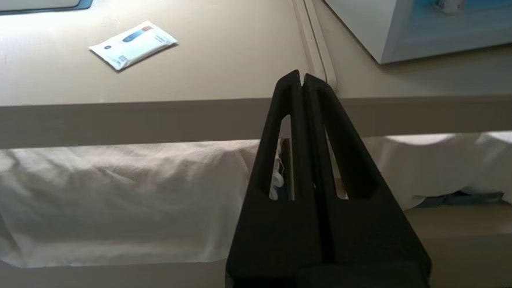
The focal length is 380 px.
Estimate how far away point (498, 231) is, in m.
0.973
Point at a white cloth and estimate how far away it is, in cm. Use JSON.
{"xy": [122, 203], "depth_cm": 89.6}
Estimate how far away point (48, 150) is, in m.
0.892
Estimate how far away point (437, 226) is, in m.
0.979
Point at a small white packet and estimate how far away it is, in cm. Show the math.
Location: (143, 41)
Edges: (103, 59), (164, 31)
Apparent size = sqrt((164 - 103)^2 + (59 - 31)^2) = 67 px
Physical size ≈ 11.8 cm
Depth = focal length * physical size / apparent size = 380 * 11.8 / 67 = 66.9 cm
